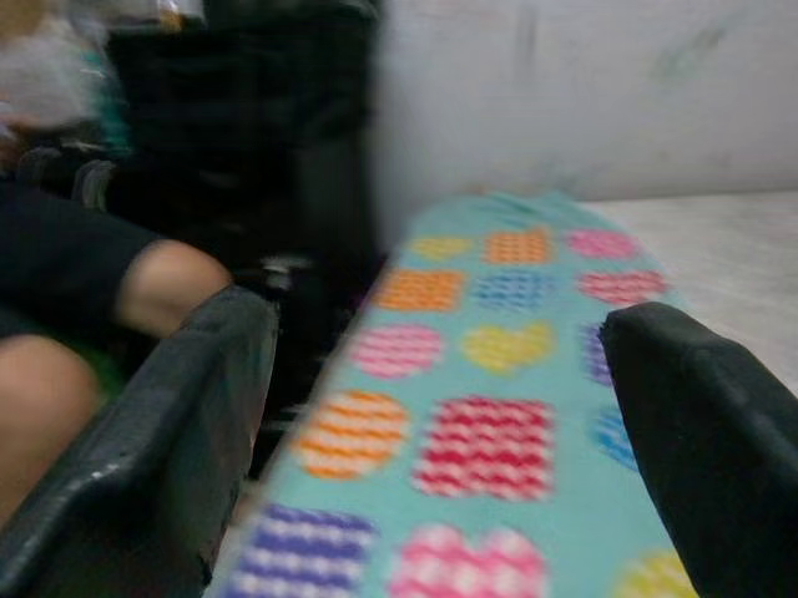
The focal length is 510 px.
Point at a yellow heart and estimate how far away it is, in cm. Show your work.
Pixel: (500, 349)
Edge pixels: (464, 352), (552, 346)
Size in the image = sqrt((552 - 464)^2 + (352 - 346)^2) = 88 px
True size: about 11.6 cm
Depth = focal length * true size / size in the image = 510 * 11.6 / 88 = 67.2 cm
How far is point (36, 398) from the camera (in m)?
0.481
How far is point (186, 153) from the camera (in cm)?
92.5
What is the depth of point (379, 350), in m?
0.705
